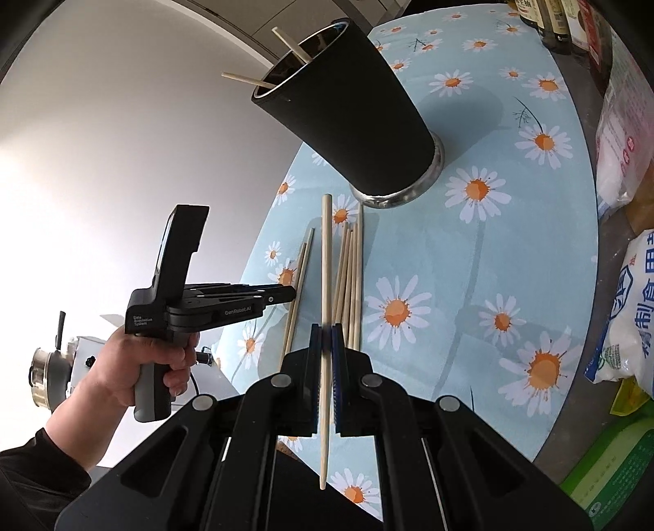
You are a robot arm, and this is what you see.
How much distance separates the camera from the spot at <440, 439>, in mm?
56
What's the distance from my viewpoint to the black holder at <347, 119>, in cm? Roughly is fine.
16
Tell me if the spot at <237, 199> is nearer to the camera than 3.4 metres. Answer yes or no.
yes
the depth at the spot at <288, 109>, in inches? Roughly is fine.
6
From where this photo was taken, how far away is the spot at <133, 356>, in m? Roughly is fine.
0.16
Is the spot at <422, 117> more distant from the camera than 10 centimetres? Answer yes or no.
yes
